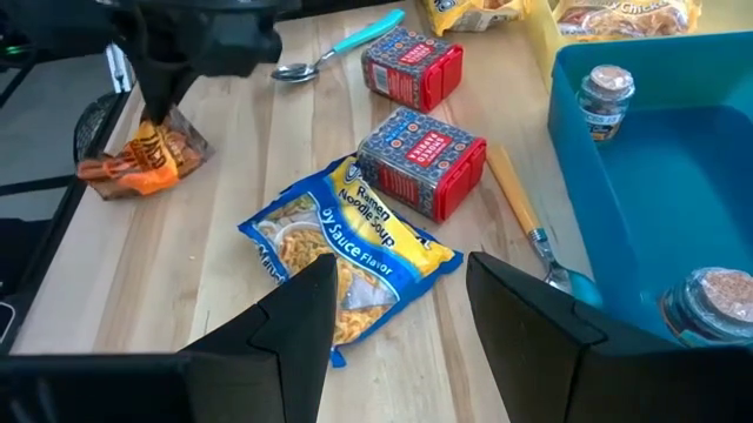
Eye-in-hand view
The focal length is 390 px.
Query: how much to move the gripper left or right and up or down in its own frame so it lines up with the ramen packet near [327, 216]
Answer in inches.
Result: left 1.8 / down 1.9
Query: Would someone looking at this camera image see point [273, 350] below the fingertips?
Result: yes
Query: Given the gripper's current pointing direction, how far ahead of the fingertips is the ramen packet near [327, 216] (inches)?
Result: 6.7
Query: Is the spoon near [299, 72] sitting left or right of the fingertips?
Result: left
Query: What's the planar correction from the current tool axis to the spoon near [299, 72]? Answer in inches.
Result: left 3.8 / up 1.9
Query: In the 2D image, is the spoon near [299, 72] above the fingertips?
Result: yes
